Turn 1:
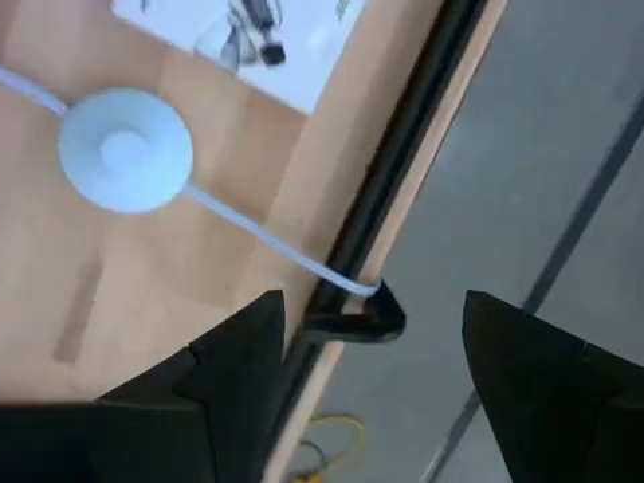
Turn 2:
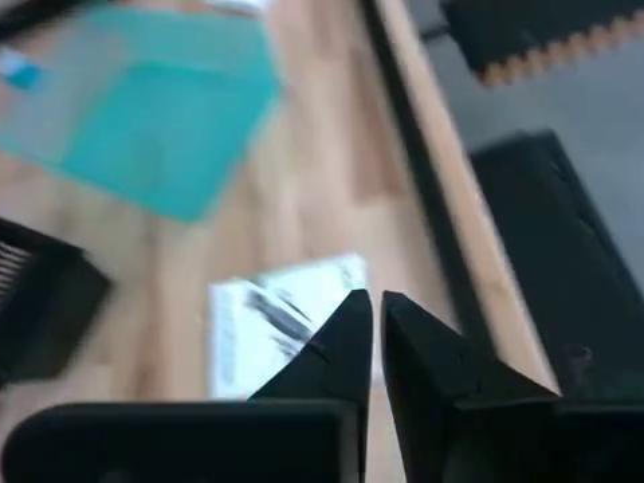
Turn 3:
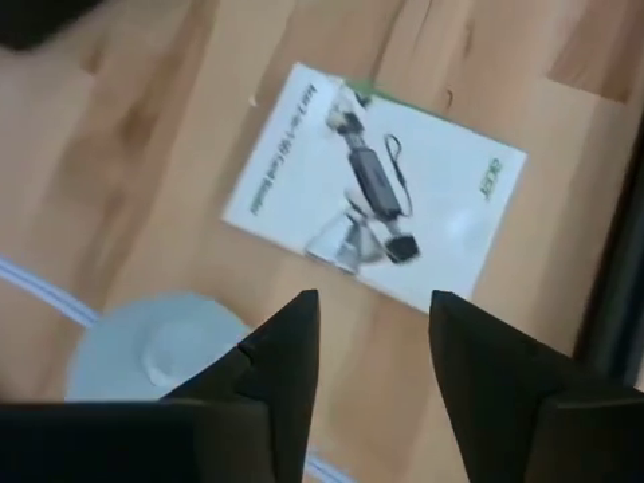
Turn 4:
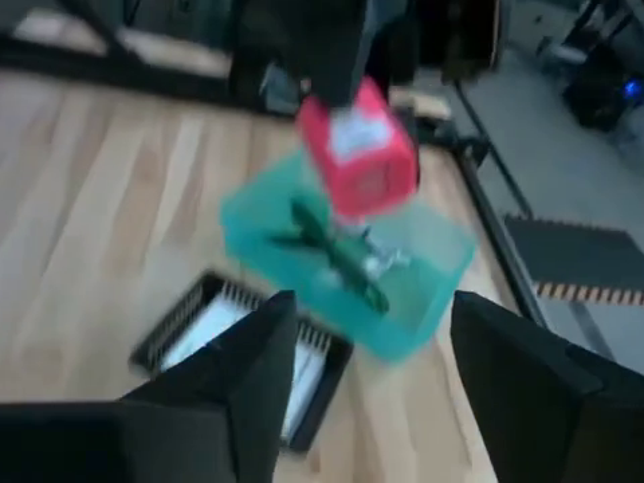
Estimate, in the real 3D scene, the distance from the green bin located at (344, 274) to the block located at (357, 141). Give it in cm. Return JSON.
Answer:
{"value_cm": 35.2}
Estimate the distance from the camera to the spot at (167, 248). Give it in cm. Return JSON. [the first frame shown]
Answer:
{"value_cm": 29.1}
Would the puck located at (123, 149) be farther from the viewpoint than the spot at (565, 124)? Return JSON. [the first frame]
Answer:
{"value": false}
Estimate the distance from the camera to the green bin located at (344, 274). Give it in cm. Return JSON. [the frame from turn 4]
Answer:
{"value_cm": 49.2}
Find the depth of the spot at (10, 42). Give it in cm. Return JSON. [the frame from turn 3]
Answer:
{"value_cm": 22.6}
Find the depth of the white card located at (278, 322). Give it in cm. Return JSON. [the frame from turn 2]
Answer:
{"value_cm": 30.5}
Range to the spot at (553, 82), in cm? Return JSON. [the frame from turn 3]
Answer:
{"value_cm": 21.0}
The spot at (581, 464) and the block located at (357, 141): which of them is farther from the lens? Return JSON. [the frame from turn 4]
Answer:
{"value": "block located at (357, 141)"}
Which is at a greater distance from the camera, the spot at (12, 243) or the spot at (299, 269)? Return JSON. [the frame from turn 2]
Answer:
{"value": "spot at (12, 243)"}
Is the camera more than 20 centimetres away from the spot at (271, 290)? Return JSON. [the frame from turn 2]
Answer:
{"value": true}
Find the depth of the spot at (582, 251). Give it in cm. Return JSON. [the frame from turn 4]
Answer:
{"value_cm": 217.1}
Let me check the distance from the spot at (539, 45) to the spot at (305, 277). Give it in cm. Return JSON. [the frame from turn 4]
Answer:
{"value_cm": 498.1}
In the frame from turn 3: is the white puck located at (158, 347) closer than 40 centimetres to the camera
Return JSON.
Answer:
{"value": true}
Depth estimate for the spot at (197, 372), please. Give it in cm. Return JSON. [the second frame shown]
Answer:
{"value_cm": 32.7}
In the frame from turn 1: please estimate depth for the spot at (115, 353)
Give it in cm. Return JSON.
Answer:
{"value_cm": 31.0}
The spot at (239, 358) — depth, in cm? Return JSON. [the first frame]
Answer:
{"value_cm": 7.1}
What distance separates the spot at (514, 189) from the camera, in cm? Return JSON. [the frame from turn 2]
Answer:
{"value_cm": 67.5}
